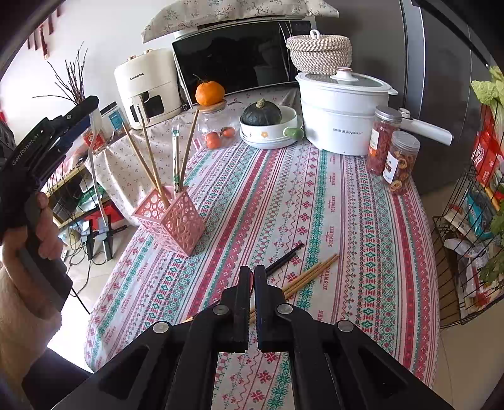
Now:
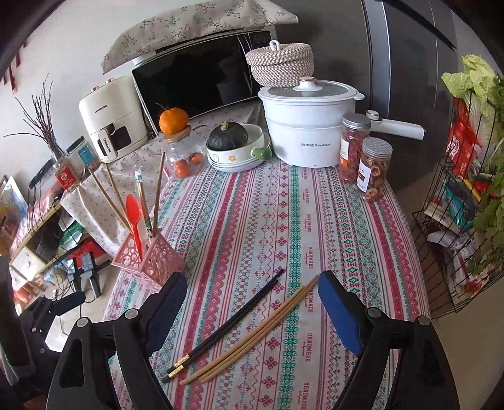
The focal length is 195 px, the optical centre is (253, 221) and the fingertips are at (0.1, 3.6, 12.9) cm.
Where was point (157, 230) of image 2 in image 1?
[183, 187]
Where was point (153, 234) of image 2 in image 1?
[180, 189]
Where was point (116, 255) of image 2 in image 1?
[137, 210]
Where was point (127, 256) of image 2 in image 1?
[147, 211]
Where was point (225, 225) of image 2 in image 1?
[250, 196]
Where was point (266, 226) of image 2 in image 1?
[291, 201]
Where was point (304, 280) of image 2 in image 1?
[322, 257]
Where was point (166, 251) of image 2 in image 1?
[188, 210]
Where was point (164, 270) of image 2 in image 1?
[184, 228]
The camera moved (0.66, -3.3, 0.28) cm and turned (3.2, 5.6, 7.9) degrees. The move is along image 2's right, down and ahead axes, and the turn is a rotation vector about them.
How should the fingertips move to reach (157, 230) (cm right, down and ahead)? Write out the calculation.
In image 1: (183, 187)
Lens distortion: too large to triangulate
Depth by eye ≈ 26.5 cm
Right of the camera ≈ -14.3 cm
Down from the camera ≈ 1.3 cm
Offset = (right, down, depth) - fingertips = (-14.3, 1.3, 26.5) - (0.1, 3.6, 12.9) = (-14.4, -2.3, 13.6) cm
Would closing now pinch that exact spot? no
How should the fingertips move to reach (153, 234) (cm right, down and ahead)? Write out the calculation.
In image 1: (180, 189)
Lens distortion: too large to triangulate
Depth by eye ≈ 25.8 cm
Right of the camera ≈ -14.6 cm
Down from the camera ≈ 1.9 cm
Offset = (right, down, depth) - fingertips = (-14.6, 1.9, 25.8) - (0.1, 3.6, 12.9) = (-14.7, -1.7, 12.9) cm
Would closing now pinch that exact spot? no
